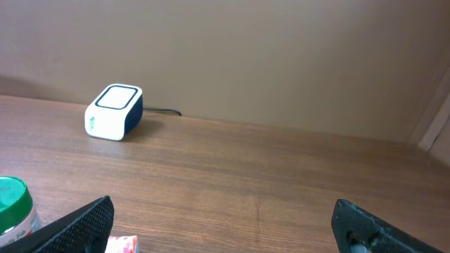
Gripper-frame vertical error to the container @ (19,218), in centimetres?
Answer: 9.9 cm down
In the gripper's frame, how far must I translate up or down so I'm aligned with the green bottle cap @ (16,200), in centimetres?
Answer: 8.1 cm down
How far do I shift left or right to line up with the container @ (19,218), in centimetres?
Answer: 19.4 cm to the left
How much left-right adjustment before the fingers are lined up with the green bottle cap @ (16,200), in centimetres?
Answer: 19.5 cm to the left
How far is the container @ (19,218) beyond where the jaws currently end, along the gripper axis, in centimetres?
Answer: 8.6 cm
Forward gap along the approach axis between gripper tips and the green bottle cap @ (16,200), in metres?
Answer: 0.091 m
